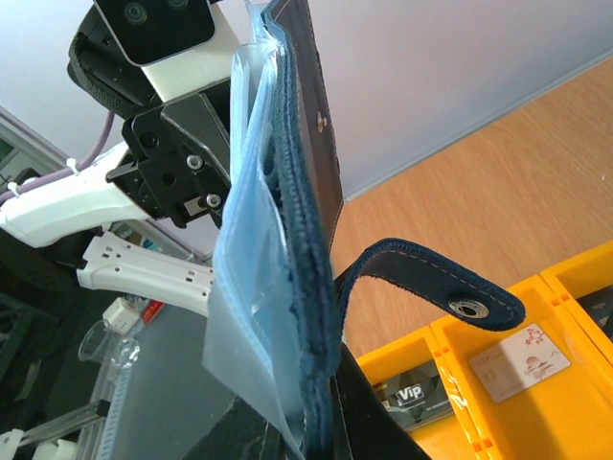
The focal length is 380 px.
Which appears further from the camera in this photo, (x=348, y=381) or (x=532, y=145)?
(x=532, y=145)

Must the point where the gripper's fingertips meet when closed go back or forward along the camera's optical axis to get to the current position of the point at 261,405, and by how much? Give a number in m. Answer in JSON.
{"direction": "back", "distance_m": 0.035}

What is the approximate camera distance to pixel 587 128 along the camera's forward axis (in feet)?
1.72

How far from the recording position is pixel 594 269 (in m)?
0.36

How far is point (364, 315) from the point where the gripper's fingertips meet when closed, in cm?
47.9

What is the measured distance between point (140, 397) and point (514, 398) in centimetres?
65.7

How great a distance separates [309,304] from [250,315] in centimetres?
1.1

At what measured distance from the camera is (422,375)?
430 millimetres

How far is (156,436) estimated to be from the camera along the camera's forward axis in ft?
2.11

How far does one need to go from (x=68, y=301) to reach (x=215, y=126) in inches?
155.86

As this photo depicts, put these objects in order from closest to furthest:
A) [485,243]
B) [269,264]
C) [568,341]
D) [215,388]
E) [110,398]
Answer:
[269,264], [568,341], [485,243], [215,388], [110,398]

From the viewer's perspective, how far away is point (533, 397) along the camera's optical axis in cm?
37.8

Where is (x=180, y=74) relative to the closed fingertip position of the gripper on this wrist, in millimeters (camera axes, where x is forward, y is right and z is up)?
(79, -58, 105)

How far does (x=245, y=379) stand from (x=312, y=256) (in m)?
0.02

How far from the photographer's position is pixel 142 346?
829 millimetres

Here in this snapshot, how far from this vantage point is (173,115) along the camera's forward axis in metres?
0.16

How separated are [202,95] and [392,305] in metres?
0.44

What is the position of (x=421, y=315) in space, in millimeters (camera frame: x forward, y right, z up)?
(503, 158, -118)

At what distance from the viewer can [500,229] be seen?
0.51m

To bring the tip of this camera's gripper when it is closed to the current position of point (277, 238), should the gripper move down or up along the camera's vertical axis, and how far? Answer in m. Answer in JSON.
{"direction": "up", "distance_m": 0.032}

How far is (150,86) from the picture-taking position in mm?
236

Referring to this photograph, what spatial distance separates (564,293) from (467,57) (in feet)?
1.45

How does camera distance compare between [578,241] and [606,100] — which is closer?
[578,241]

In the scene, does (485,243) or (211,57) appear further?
(485,243)

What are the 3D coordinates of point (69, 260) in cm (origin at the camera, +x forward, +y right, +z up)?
(43.1, -27.1, -3.8)

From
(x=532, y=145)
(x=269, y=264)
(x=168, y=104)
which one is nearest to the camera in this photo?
(x=269, y=264)

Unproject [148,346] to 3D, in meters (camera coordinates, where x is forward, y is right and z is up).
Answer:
(0.815, -0.337, -0.259)
